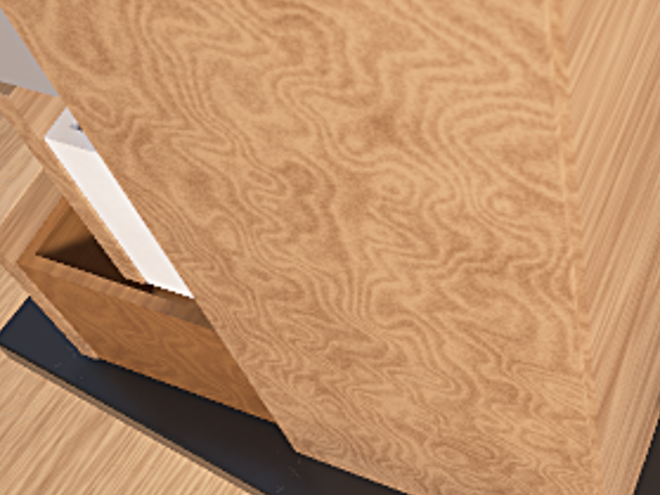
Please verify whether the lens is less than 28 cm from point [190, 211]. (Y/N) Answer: N.
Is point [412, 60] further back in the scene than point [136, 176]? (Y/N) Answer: N.
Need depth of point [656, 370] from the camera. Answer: 57.3 cm.
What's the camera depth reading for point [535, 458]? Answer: 50.4 cm.
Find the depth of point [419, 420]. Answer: 53.1 cm.
